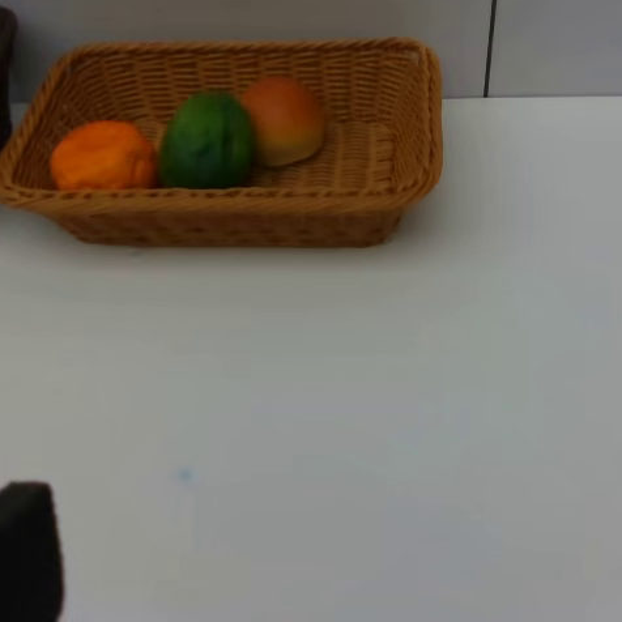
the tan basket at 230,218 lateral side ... Left
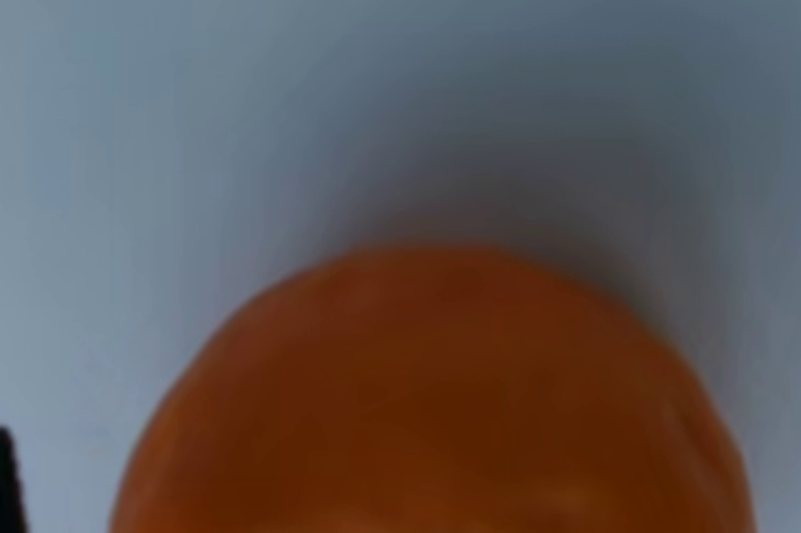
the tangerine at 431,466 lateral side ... Left
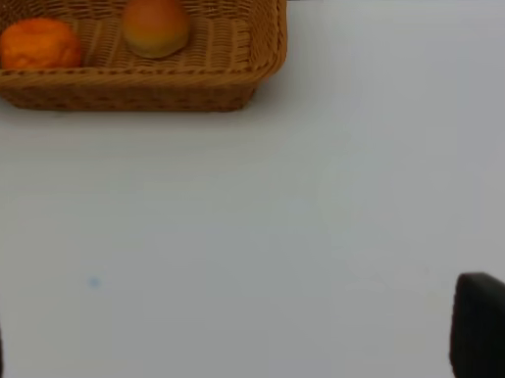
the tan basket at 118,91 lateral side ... Left
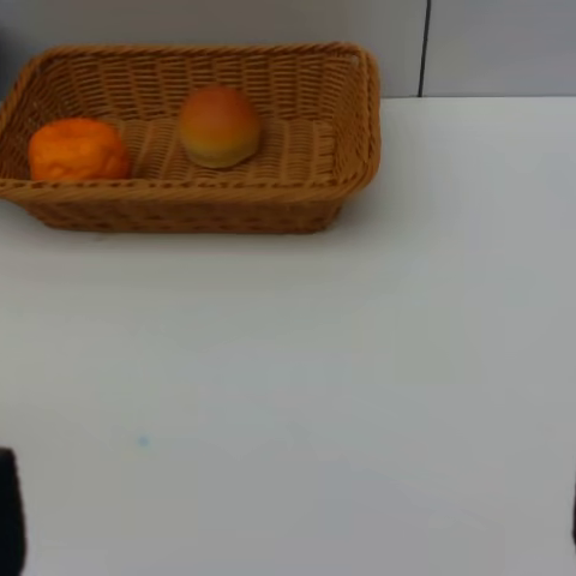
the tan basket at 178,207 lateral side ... Left
